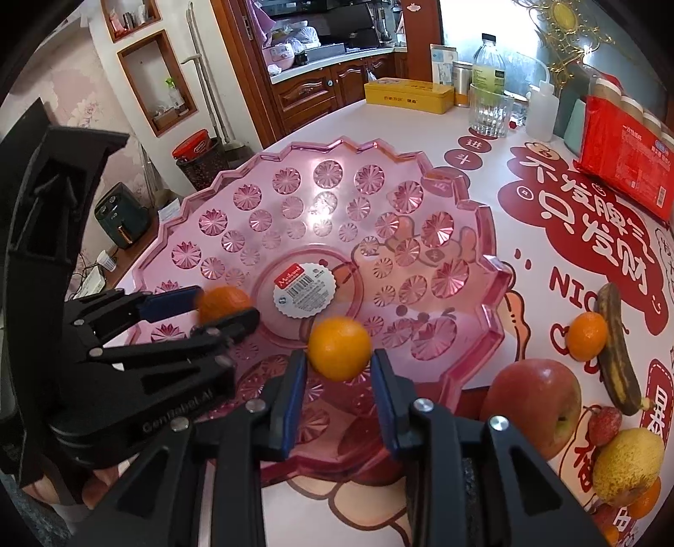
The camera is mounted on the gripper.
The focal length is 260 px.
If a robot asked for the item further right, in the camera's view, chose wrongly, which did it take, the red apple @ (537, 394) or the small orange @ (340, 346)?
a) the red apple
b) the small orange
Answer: b
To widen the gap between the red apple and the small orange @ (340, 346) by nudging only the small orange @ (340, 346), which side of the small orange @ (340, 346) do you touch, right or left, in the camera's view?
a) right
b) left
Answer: a
